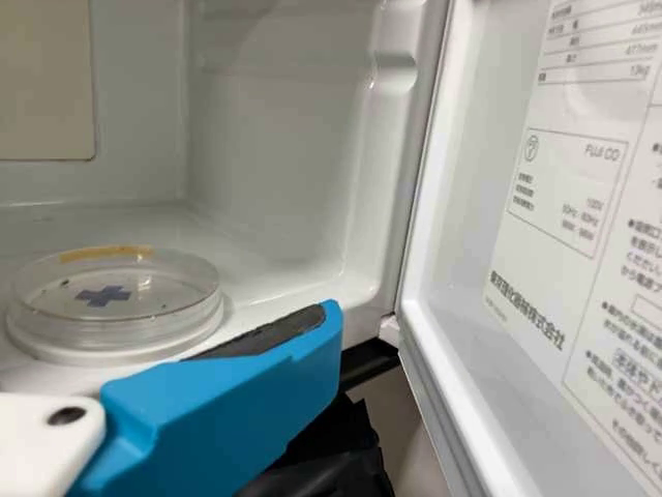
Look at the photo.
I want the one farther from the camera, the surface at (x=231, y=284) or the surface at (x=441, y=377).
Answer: The surface at (x=231, y=284).
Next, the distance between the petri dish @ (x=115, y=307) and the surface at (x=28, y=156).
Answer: 20.5 cm.
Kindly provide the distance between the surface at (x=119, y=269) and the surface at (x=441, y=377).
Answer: 18.6 cm.
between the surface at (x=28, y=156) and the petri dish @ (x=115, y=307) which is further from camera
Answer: The surface at (x=28, y=156).
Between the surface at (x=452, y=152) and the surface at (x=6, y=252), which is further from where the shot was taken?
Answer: The surface at (x=6, y=252).
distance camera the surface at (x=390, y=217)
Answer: 28.4 cm.
